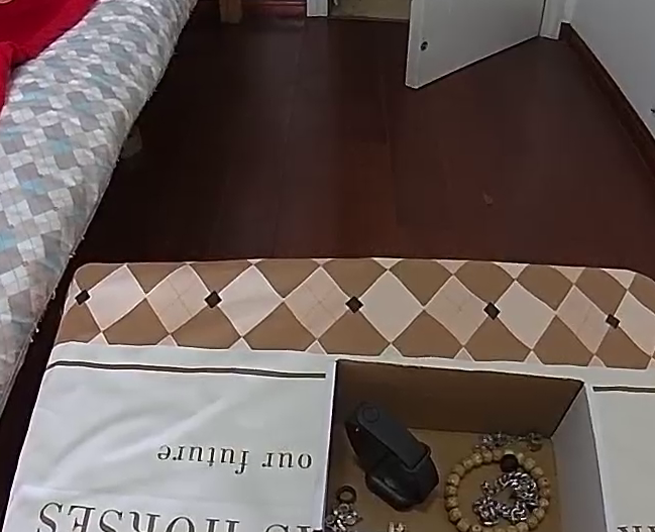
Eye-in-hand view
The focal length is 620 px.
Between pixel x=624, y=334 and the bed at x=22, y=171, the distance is 65.8 centimetres.
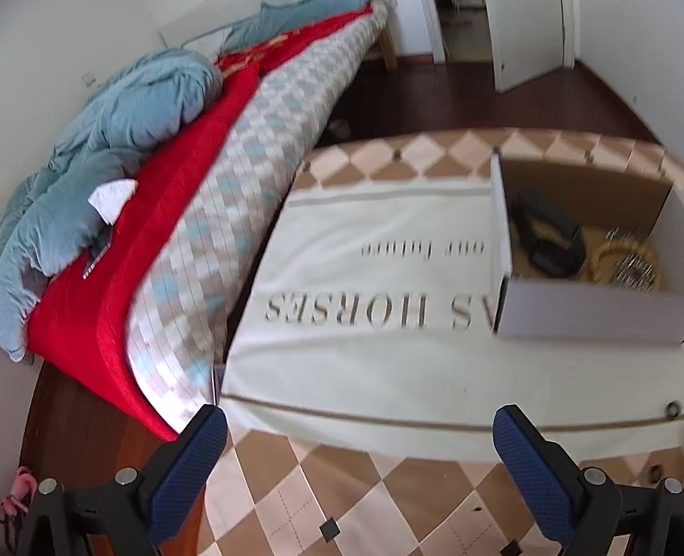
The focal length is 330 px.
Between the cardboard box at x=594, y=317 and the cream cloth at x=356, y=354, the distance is 17.5 centimetres.
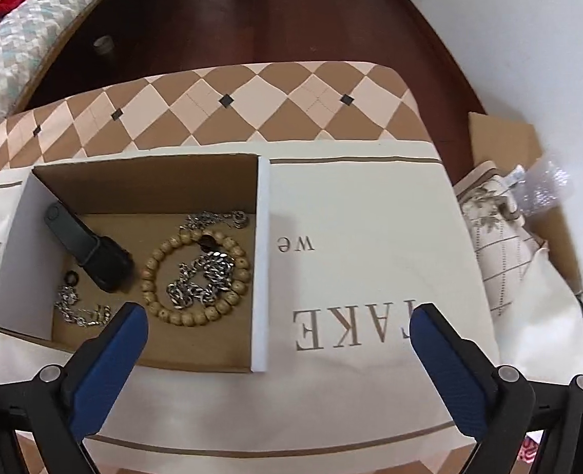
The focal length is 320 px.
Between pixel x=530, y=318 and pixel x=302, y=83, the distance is 55.7 centimetres.
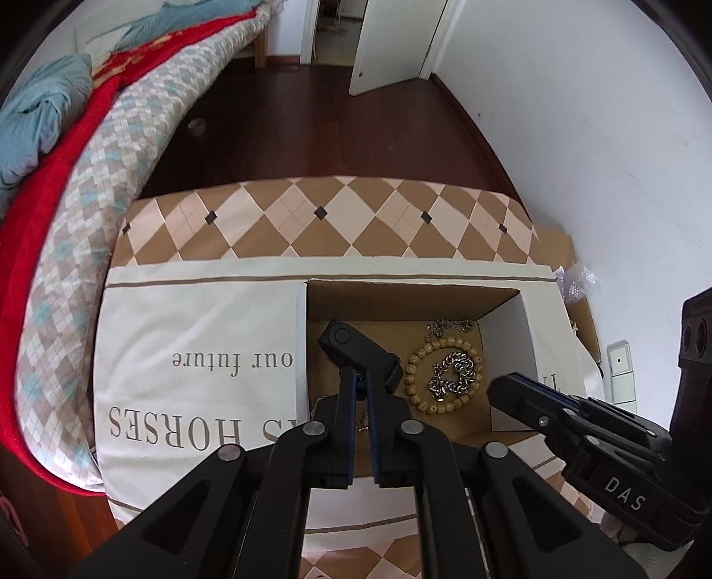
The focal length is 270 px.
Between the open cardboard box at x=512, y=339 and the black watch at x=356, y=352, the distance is 14.0 centimetres.
